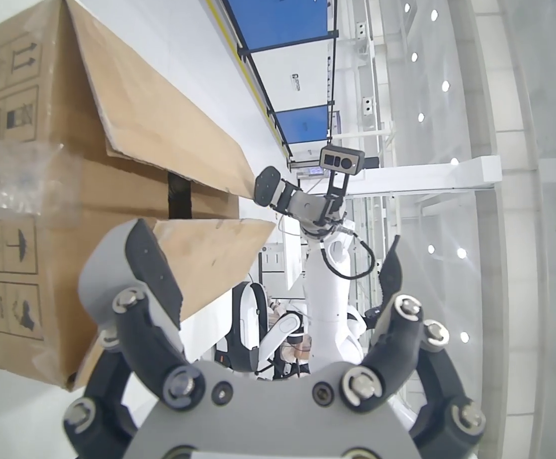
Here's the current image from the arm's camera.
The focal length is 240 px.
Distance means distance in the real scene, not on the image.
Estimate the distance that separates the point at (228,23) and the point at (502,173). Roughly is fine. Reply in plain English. Straight-line distance, the point at (228,23) to the point at (502,173): 4.9 meters.
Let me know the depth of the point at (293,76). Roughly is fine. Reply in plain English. The scene depth at the point at (293,76) is 3.2 meters.
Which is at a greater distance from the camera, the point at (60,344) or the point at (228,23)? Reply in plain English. Seen from the camera, of the point at (60,344) and the point at (228,23) the further one is the point at (228,23).
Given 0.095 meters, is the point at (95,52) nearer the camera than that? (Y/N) N
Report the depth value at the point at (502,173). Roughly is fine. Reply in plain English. From the lens, the point at (502,173) is about 4.1 meters away.
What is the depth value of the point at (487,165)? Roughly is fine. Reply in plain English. The point at (487,165) appears at a camera distance of 4.1 meters.
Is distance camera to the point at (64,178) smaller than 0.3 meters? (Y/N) Y
